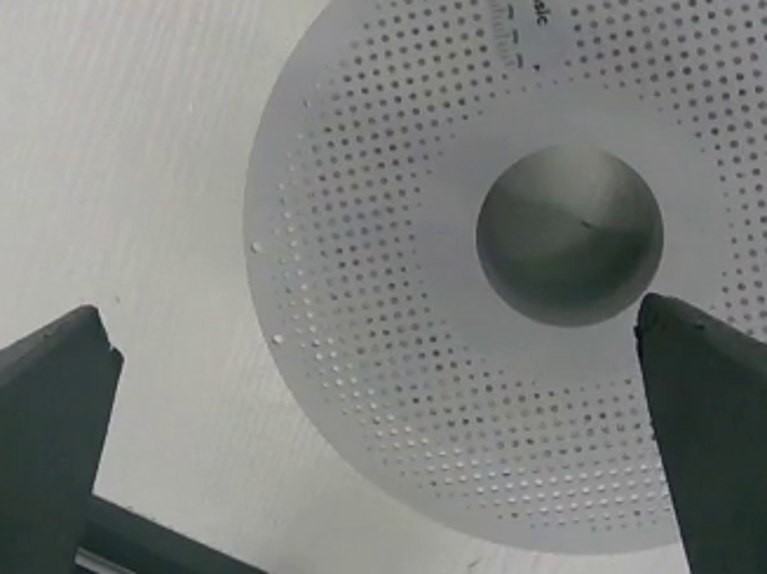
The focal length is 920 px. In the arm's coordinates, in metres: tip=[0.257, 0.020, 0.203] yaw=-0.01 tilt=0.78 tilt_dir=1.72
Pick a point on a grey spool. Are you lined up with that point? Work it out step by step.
Grey spool: at (732, 115)
Spot straight below the gripper: (444, 231)
Error right in the image ≈ 0.081 m
Error up in the image ≈ 0.035 m
Image right, in the arm's axes = (cos(yaw), sin(yaw)) = (cos(-0.01), sin(-0.01)) = (1.000, -0.010)
Image up, in the arm's axes = (-sin(yaw), cos(yaw)) = (0.010, 1.000)
Move = error right * image right + error up * image up = 0.081 * (1.000, -0.010) + 0.035 * (0.010, 1.000) = (0.081, 0.034) m
Goal = tip + move = (0.257, 0.020) + (0.081, 0.034) = (0.338, 0.054) m
Length of the move = sqrt(0.081^2 + 0.034^2) = 0.088 m
Lined up (within 0.02 m)? 0.088 >= 0.02, so no
